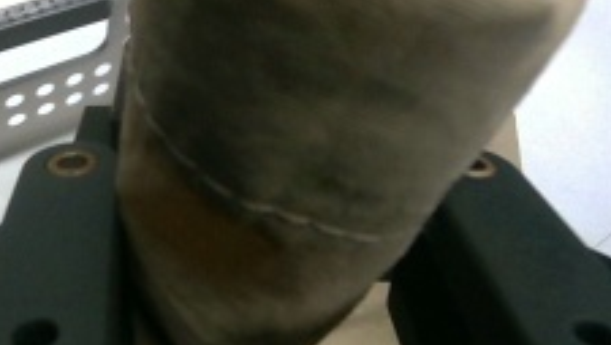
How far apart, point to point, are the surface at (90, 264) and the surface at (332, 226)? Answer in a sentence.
The straight-line distance between the surface at (90, 264) and the surface at (332, 226) is 2.6 centimeters.
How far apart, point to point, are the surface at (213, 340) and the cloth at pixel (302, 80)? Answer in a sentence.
The straight-line distance between the surface at (213, 340) and the cloth at pixel (302, 80) is 3.8 centimeters.
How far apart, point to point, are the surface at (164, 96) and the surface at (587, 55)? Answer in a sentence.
The straight-line distance between the surface at (164, 96) and the surface at (587, 55) is 47.2 centimeters.
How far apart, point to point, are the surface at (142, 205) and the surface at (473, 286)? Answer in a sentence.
The straight-line distance between the surface at (142, 205) and the surface at (473, 286) is 3.8 centimeters.
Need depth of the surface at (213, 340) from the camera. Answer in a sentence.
The surface at (213, 340) has a depth from the camera of 7.2 centimeters.
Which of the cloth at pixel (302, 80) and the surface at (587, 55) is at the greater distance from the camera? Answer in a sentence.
Between the cloth at pixel (302, 80) and the surface at (587, 55), the object deeper in the scene is the surface at (587, 55).
